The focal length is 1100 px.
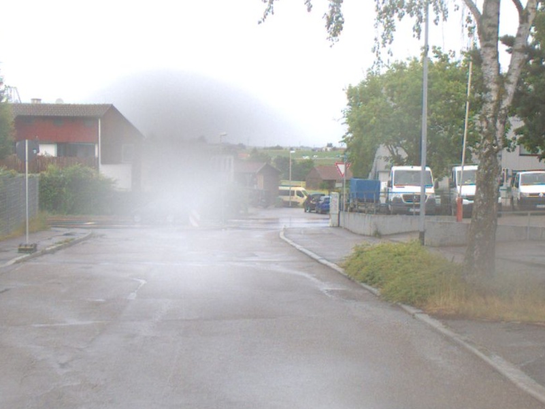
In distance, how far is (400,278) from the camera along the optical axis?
1785 centimetres

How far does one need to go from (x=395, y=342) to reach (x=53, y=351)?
3.66 meters

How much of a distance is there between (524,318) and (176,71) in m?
50.4

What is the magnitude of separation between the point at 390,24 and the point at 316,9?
1421 mm

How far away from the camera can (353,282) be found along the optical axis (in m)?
20.4

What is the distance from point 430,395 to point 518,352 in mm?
2457

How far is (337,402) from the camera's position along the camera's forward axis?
8.46m

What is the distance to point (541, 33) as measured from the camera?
1756 centimetres

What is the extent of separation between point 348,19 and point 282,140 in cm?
4131

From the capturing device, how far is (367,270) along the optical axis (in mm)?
20640

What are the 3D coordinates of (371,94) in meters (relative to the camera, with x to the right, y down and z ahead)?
(5.34, -5.64, 58.87)

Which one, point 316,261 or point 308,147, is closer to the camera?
point 316,261

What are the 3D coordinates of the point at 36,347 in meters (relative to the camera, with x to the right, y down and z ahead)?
(-2.49, 1.44, 11.69)

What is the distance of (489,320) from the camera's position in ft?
44.4

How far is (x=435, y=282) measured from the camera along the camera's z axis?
15831 millimetres

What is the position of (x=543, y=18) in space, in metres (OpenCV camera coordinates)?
(3.77, -2.47, 15.17)

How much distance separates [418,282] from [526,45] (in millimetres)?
4343

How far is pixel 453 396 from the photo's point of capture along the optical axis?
875cm

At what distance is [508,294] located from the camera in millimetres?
14856
